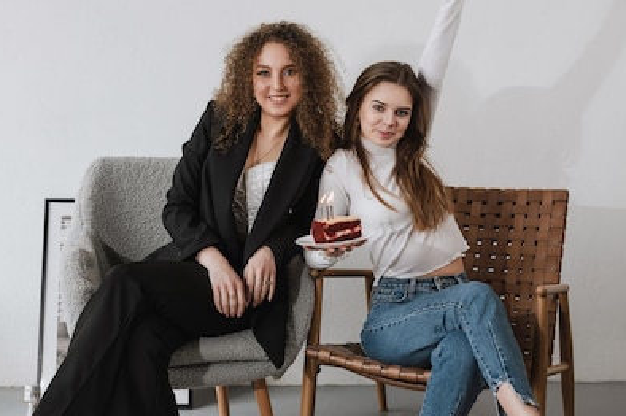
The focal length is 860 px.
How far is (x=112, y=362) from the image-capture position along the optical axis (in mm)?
2067

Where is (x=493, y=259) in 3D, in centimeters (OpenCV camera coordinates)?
(58, 17, 282)

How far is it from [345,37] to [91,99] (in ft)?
3.16

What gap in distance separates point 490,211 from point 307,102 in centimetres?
74

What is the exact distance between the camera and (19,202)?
3.15 m

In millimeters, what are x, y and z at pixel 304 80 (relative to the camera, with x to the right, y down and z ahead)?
(-26, -369, 2508)

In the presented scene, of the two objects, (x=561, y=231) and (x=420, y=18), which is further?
(x=420, y=18)

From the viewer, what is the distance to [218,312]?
228cm

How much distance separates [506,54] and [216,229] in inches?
57.8

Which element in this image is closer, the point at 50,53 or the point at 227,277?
the point at 227,277

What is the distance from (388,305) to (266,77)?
0.74 m

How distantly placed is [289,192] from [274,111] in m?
0.25

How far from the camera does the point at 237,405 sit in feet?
10.2

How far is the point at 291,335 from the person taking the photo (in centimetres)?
234

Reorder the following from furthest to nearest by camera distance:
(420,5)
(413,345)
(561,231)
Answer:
(420,5)
(561,231)
(413,345)

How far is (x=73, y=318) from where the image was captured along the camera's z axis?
223 cm

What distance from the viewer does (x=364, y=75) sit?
8.18 ft

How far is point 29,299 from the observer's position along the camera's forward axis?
10.4 feet

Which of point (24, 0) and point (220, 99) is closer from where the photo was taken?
point (220, 99)

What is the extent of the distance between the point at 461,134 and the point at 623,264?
0.84 m

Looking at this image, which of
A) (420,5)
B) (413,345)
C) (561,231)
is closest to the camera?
(413,345)

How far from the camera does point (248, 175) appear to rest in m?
2.50

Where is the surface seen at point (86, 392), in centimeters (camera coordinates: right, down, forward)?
(-54, 44, 203)
